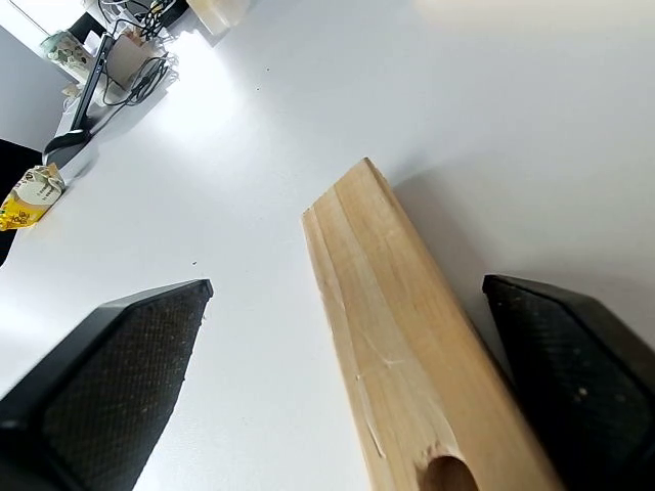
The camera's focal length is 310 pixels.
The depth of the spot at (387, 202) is 4.4 in.
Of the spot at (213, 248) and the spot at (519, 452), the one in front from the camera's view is the spot at (519, 452).
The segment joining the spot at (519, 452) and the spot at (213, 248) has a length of 6.5 in.
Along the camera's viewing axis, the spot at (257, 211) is 6.9 in out.
